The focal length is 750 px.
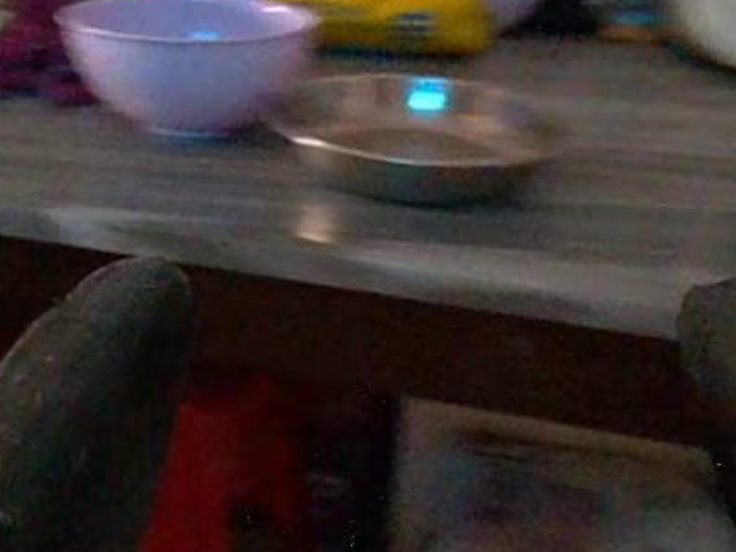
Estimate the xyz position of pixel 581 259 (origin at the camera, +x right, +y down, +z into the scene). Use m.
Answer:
(0.085, -0.007, 0.302)

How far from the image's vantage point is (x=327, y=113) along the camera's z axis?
1.353ft

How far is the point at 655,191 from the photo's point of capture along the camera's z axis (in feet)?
1.208

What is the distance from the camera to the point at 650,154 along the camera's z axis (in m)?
0.410

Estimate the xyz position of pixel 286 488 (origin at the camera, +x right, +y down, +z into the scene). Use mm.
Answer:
(-97, 247, 879)

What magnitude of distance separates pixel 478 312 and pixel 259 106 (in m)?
0.176

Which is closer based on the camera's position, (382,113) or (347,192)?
(347,192)

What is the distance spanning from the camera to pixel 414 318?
311mm

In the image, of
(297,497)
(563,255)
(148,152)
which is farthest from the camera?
(297,497)

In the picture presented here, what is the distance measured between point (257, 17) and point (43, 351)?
423mm

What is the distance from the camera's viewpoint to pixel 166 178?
358mm

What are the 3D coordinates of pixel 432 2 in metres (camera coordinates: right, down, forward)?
(0.049, -0.215, 0.584)

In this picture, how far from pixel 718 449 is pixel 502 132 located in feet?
1.085

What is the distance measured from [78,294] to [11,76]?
445 millimetres

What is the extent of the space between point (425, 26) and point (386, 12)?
3.3 centimetres

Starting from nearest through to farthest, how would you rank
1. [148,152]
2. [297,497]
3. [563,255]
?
[563,255], [148,152], [297,497]

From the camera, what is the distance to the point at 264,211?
1.086ft

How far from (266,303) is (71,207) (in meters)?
0.097

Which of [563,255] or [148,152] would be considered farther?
[148,152]

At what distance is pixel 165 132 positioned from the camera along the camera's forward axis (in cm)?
40.5

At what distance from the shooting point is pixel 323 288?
31.3 centimetres

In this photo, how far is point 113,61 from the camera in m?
0.379
